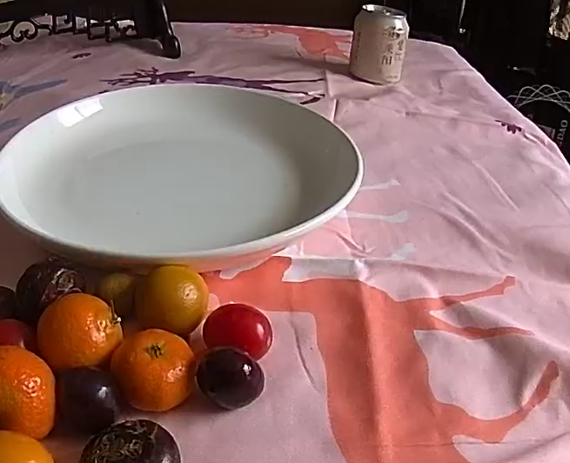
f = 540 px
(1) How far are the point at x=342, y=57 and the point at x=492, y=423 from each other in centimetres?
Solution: 57.4
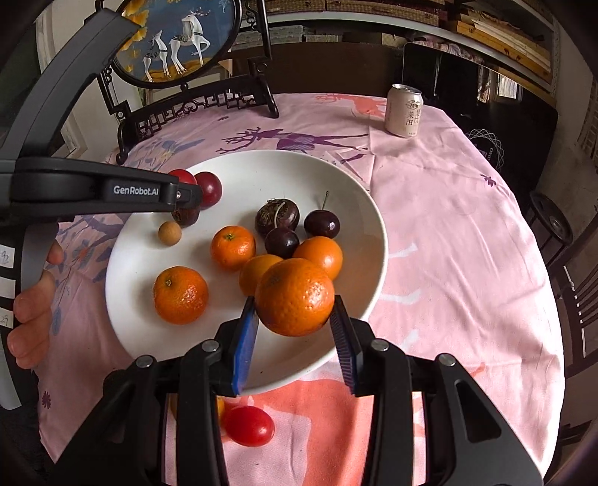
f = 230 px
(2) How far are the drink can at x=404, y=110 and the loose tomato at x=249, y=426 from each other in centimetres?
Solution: 44.0
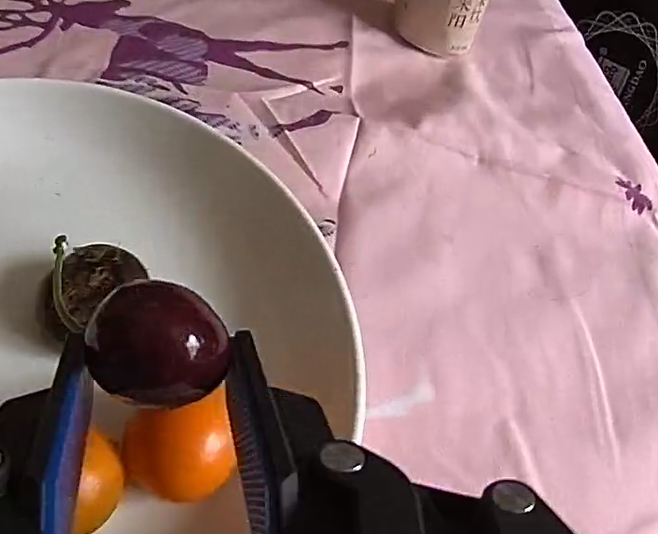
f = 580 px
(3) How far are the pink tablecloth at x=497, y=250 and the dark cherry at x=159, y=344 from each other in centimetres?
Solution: 21.3
